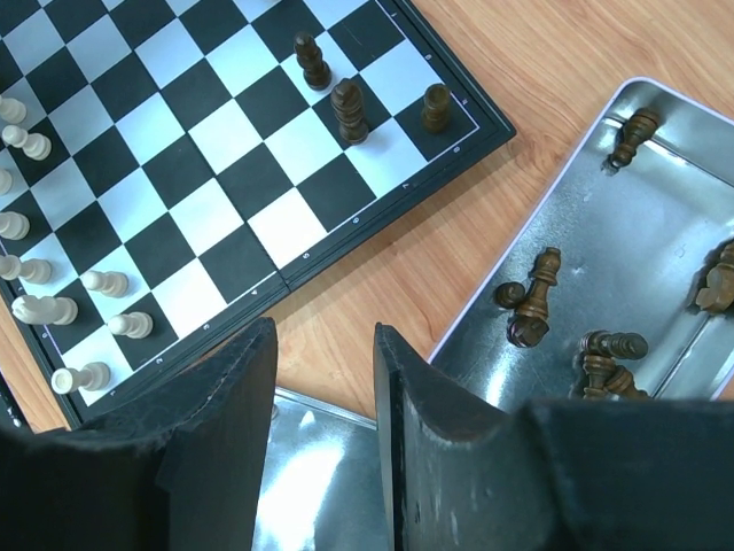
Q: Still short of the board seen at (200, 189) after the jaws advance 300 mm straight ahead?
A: No
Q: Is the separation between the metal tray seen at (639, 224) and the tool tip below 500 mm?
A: Yes
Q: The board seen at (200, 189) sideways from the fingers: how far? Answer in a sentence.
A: The lateral shift required before the jaws line up with the board seen at (200, 189) is 82 mm left.
